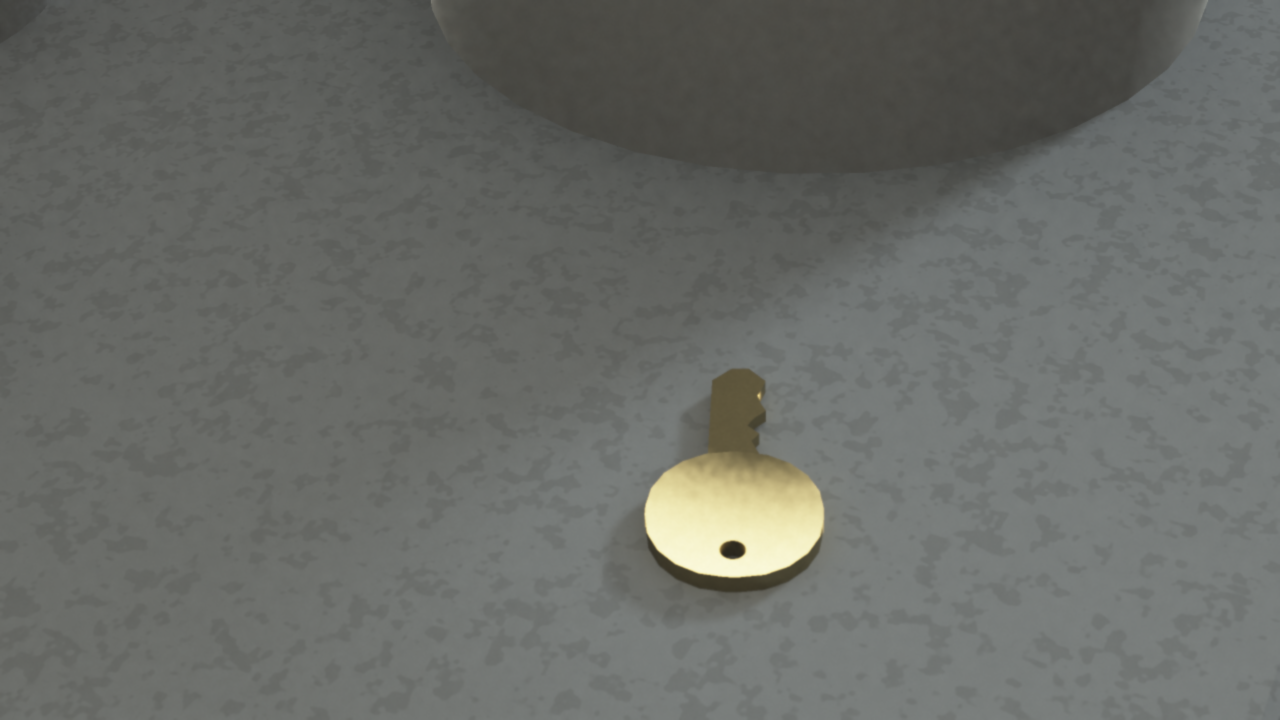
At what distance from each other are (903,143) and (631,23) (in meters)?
0.05

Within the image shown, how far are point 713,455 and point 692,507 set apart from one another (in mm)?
12

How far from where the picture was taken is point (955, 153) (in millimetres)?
361

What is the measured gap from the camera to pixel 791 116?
353 mm

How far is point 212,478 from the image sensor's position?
0.30 meters

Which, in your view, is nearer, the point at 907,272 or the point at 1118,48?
the point at 907,272

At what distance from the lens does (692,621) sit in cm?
27.8

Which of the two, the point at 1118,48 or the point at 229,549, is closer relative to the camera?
the point at 229,549

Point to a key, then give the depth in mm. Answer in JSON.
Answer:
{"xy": [734, 503], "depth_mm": 291}

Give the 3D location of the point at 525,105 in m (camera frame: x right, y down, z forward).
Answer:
(-0.022, -0.049, 0.381)

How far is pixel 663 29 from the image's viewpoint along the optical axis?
34.8cm

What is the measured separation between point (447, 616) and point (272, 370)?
2.54 inches

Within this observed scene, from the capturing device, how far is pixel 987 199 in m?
0.35

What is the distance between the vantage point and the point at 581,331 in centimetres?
32.8

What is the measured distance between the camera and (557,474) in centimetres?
30.2

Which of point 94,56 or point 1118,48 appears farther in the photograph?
point 94,56

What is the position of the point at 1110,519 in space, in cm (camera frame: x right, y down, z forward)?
(6.9, 2.3, 29.0)
